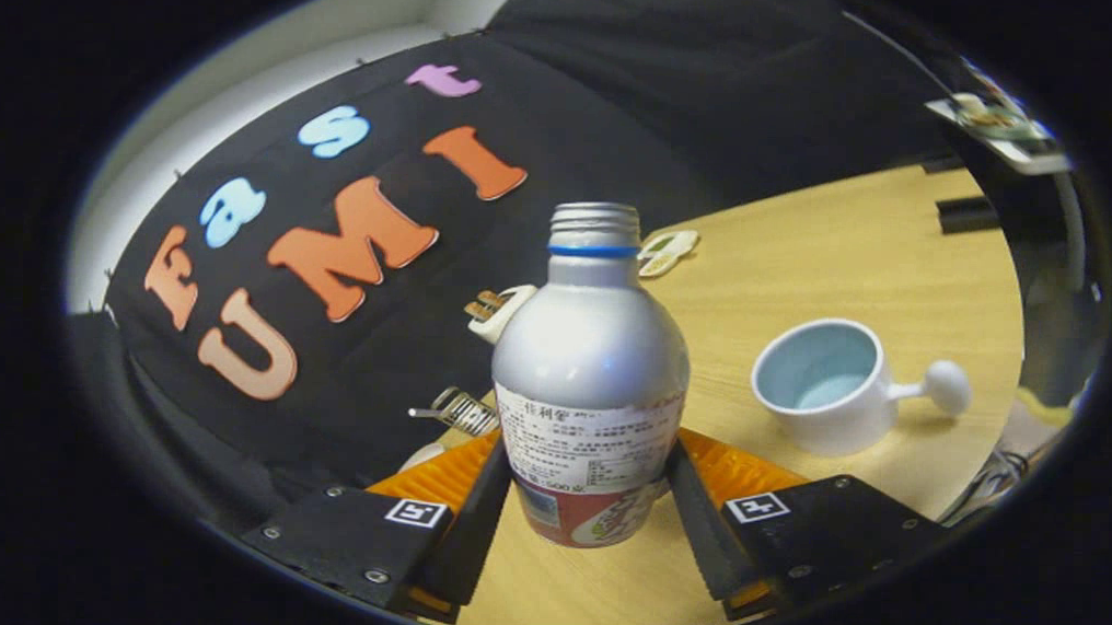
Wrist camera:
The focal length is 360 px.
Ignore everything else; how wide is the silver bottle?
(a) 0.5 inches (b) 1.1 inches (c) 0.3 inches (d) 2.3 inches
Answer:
d
